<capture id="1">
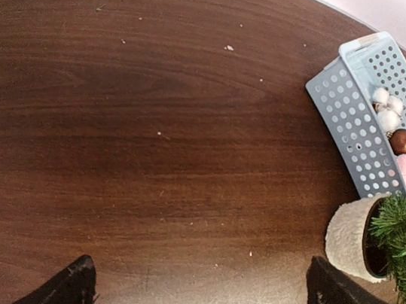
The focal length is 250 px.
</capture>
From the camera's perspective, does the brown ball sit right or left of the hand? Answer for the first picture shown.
right
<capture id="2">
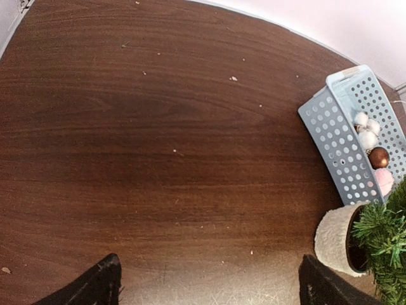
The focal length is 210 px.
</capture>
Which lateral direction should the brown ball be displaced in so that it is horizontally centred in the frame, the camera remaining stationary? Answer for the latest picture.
left
